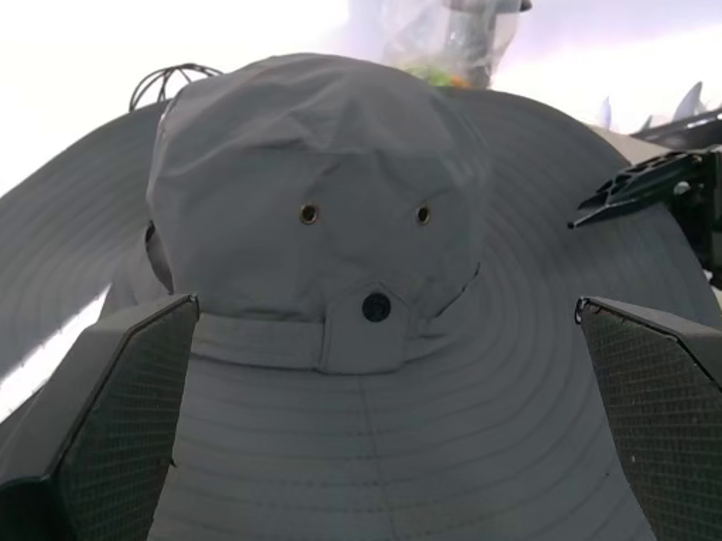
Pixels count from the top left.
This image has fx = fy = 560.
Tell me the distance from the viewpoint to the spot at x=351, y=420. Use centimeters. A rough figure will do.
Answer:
16 centimeters.
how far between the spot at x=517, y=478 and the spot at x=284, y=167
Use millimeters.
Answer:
110 millimeters.
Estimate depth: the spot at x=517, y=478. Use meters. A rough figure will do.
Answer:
0.15 meters.
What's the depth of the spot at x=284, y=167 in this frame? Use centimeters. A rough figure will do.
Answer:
16 centimeters.
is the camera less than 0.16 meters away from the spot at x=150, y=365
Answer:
Yes.
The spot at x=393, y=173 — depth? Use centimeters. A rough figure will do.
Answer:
17 centimeters.
